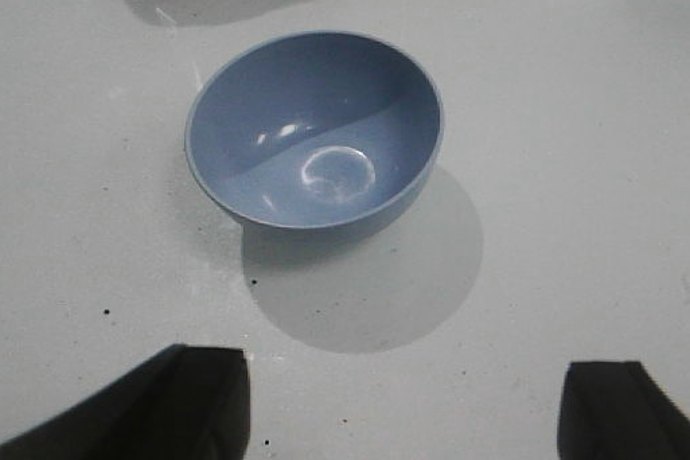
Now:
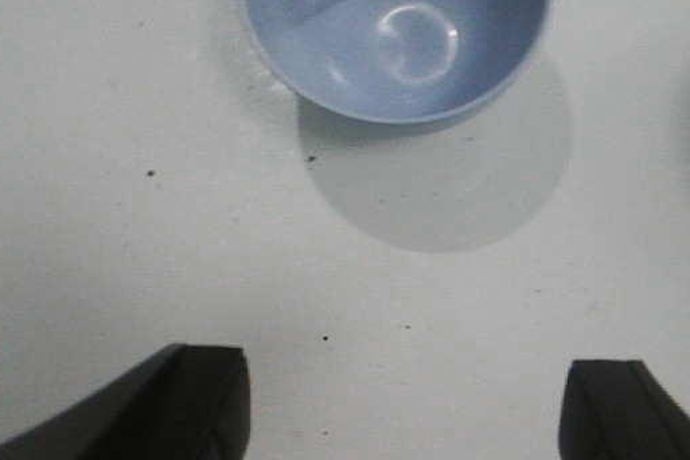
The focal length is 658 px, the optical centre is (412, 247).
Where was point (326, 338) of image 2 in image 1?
[267, 442]
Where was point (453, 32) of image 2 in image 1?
[369, 162]
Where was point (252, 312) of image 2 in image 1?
hidden
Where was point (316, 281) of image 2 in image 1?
[259, 389]
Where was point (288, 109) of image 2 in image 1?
[233, 243]
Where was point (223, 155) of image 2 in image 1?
[174, 287]
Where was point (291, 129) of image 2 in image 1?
[234, 259]
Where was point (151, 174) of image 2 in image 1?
[107, 312]
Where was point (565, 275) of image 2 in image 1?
[487, 356]
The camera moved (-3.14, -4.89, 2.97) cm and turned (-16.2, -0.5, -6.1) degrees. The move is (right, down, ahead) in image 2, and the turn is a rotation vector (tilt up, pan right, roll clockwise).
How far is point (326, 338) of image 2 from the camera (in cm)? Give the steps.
Match in image 1: (267, 442)
Lens distortion: small
With the camera's turn undone = (267, 442) rotated by (16.2, 0.5, 6.1) degrees = (269, 235)
Parallax in y = 235 - 338 = -103 px
Pixels from centre = 235 - 247 = -12 px
Depth = (focal length * move down - pixels from centre * move ahead) / parallax = (658 * (-4.89) - (-12) * 2.97) / (-103) = (-3217.62 - (-35.64)) / (-103) = -3181.98 / (-103) = 30.9 cm
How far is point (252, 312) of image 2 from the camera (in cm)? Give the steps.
Match in image 1: hidden, so can't triangulate
Depth by eye ≈ 30.8 cm
